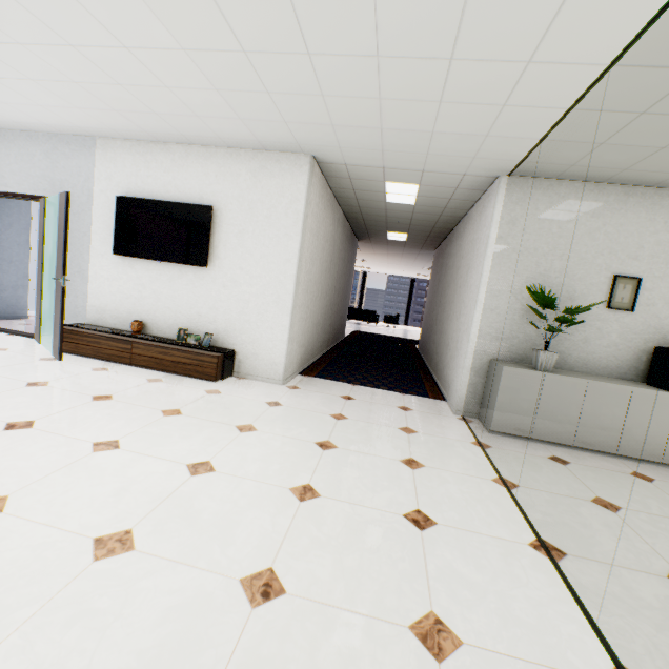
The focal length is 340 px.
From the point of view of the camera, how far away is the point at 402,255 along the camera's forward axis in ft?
38.9

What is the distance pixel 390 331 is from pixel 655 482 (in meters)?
12.1

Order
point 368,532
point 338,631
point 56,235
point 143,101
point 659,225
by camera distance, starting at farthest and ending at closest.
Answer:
1. point 56,235
2. point 659,225
3. point 143,101
4. point 368,532
5. point 338,631

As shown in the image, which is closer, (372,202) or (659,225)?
(659,225)

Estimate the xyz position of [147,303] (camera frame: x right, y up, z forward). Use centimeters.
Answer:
(-266, 44, 481)

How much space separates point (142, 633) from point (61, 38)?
13.1 feet

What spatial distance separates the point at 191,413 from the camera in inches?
127

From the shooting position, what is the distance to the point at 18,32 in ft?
8.73

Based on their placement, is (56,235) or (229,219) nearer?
(229,219)

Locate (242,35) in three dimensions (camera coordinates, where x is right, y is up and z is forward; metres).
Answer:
(-0.64, 2.09, 2.35)

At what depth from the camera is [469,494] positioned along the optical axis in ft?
8.17

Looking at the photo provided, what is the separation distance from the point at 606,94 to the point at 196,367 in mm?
4677

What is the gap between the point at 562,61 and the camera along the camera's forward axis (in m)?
2.17

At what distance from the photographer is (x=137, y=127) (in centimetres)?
418

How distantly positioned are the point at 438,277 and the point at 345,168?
452cm

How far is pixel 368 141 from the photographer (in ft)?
12.0

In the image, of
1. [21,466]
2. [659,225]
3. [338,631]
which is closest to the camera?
[338,631]

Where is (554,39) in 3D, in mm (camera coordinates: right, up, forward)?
(1319, 1765, 2013)

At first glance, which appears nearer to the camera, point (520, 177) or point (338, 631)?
point (338, 631)

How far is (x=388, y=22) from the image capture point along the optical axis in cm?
206

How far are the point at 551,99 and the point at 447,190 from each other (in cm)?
230

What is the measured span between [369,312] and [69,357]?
13.4 metres

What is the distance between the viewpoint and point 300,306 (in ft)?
15.9
